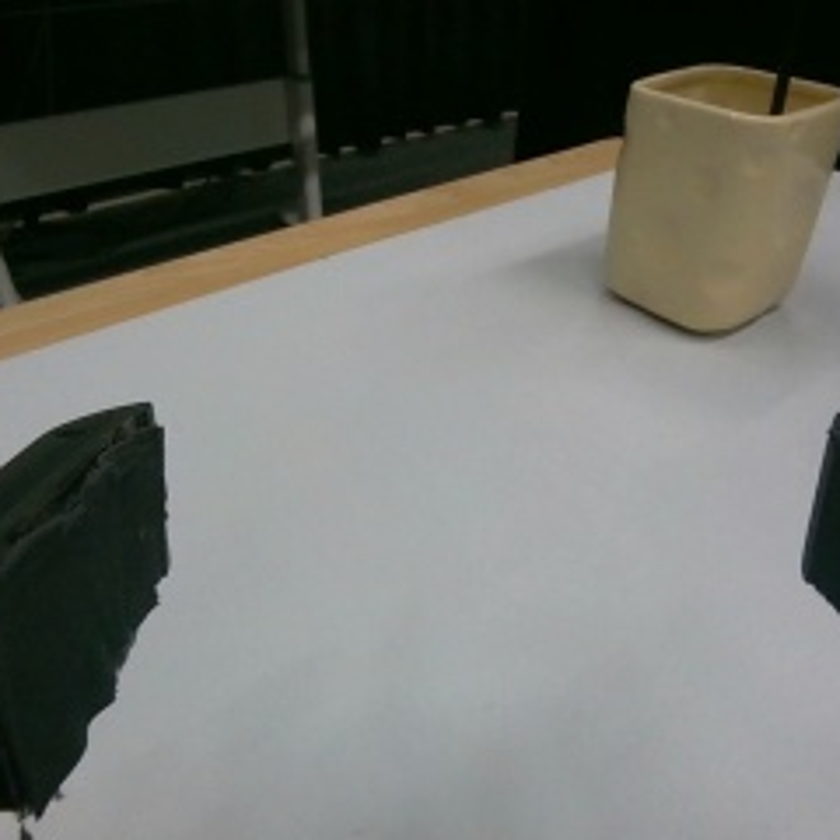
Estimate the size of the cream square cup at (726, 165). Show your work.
Actual size ≈ 13.9 cm
Edges: (691, 329), (747, 69)
Apparent size = √((747 - 691)² + (329 - 69)²) = 266 px
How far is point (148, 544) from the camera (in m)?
0.090
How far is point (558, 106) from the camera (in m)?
1.487
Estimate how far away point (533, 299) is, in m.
0.424
